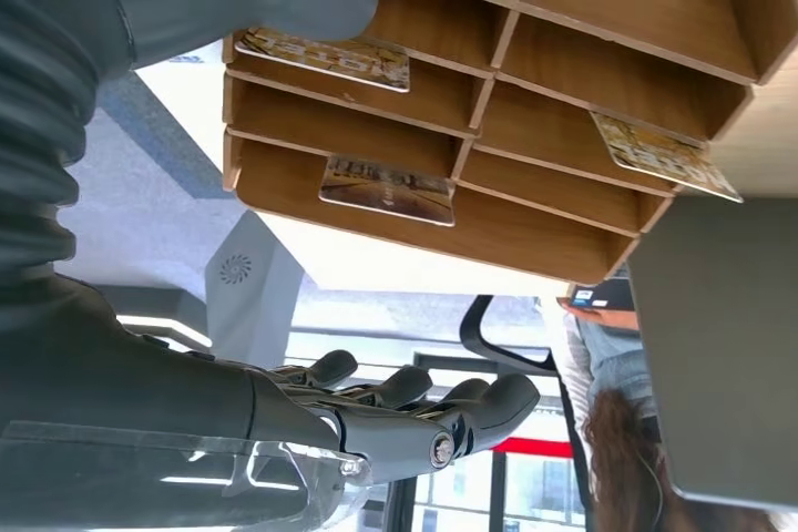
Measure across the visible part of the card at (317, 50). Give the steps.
Physical span ≈ 5.5 cm
Edges: (247, 33), (409, 74)
Apparent span = √((409 - 247)² + (74 - 33)²) = 167 px
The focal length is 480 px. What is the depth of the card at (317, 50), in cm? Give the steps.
Distance from the camera = focal length × physical span / apparent span = 480 × 5.5 / 167 = 15.8 cm
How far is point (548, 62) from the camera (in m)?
0.196
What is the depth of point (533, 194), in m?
0.229
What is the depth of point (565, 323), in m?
0.972
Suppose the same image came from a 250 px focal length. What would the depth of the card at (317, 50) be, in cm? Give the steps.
Distance from the camera = focal length × physical span / apparent span = 250 × 5.5 / 167 = 8.2 cm
